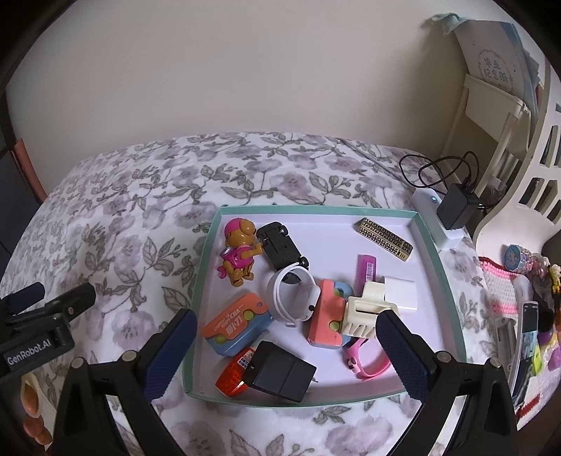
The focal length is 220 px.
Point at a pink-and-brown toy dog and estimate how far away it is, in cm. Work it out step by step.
Location: (238, 253)
Edge pixels: (235, 286), (247, 219)
Apparent size = √((247 − 235)² + (286 − 219)²) = 68 px
Real size ≈ 7.8 cm
Depth = focal length × real size / apparent size = 220 × 7.8 / 68 = 25.2 cm
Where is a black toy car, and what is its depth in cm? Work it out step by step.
Location: (282, 246)
Edge pixels: (268, 259), (293, 242)
Apparent size = √((293 − 268)² + (259 − 242)²) = 30 px
Real size ≈ 3.5 cm
Depth = focal length × real size / apparent size = 220 × 3.5 / 30 = 25.7 cm
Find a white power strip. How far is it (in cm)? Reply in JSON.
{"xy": [433, 225], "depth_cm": 28.2}
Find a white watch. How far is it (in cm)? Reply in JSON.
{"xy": [293, 295], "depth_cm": 23.6}
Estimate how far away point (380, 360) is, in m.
0.187
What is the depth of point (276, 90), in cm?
41.4
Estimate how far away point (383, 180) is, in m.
0.367
